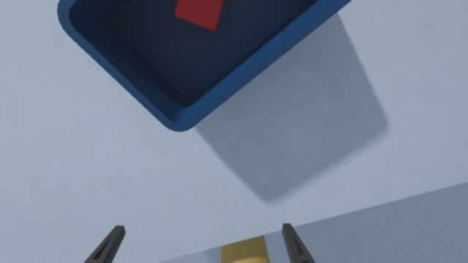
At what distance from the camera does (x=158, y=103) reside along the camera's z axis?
0.145 m

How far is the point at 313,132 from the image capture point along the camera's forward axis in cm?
22.3

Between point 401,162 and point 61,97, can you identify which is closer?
point 61,97

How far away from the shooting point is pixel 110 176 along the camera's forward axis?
23.1cm

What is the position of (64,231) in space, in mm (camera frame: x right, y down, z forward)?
(-202, 119, 260)

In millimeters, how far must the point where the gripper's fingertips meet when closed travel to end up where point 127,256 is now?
235

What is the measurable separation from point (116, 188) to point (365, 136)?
0.899ft

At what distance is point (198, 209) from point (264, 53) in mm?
195

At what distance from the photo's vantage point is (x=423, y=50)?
194mm

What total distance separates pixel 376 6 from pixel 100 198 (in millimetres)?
325

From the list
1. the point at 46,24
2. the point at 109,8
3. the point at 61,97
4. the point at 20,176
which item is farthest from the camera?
the point at 20,176

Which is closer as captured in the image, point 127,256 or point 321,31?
point 321,31

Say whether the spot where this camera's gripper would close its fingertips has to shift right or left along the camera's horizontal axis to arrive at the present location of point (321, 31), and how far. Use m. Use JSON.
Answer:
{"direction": "right", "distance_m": 0.090}

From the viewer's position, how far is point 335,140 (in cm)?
22.9

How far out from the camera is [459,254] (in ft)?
5.756

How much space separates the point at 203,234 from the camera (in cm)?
27.6

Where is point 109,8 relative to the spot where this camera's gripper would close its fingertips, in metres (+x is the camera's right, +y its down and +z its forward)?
(-0.069, -0.136, 0.028)

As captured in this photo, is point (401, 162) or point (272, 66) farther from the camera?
point (401, 162)

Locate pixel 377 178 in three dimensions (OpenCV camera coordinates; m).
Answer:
(0.168, 0.055, 0.255)

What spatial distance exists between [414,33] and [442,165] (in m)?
0.163

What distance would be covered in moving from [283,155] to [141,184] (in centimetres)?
15.8

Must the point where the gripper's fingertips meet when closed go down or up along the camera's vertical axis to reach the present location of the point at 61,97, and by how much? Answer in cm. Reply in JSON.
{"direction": "up", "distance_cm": 8.3}

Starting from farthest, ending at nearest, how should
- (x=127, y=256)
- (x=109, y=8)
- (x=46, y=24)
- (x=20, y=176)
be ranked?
(x=127, y=256) > (x=20, y=176) > (x=46, y=24) > (x=109, y=8)

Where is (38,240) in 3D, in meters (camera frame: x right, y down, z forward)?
(-0.237, 0.133, 0.264)

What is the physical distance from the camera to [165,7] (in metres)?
0.166

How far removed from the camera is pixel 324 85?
7.97 inches

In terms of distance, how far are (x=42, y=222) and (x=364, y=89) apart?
0.378m
